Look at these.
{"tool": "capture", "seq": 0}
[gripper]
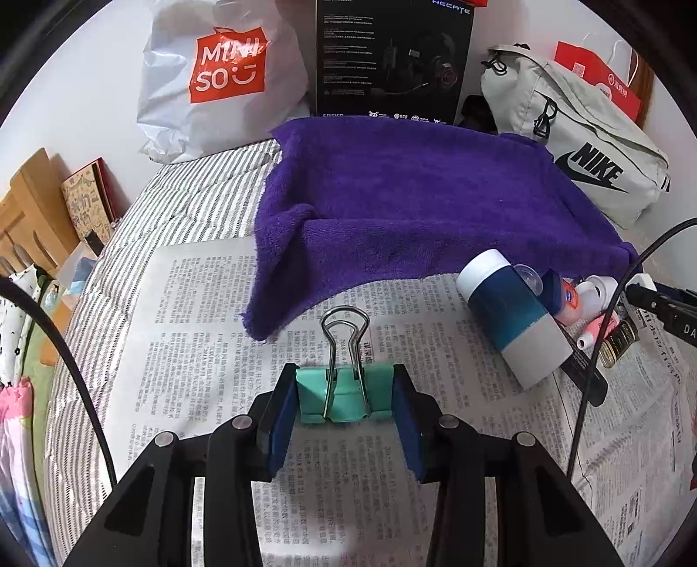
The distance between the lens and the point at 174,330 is 5.4 inches.
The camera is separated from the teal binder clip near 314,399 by 4.3 inches.
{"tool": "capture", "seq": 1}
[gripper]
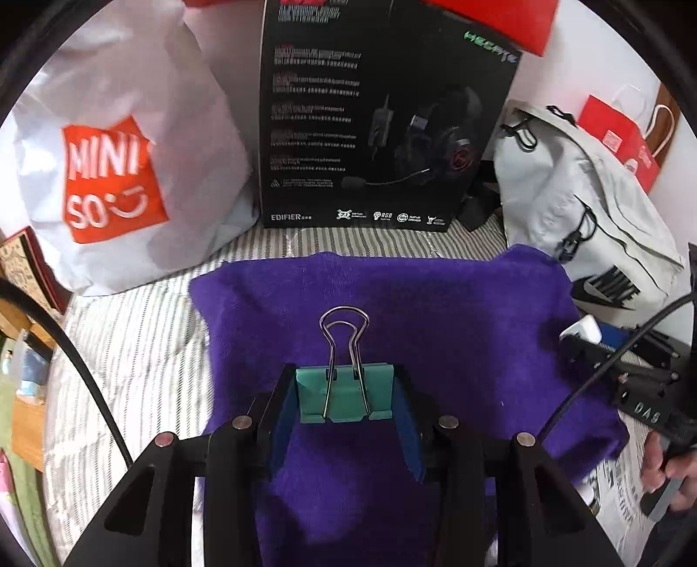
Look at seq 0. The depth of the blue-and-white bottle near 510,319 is 4.6 inches.
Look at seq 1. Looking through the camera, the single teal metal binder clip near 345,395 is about 4.3 inches away.
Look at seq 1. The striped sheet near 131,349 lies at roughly 6.4 inches from the camera.
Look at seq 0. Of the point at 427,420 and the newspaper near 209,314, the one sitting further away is the newspaper near 209,314.
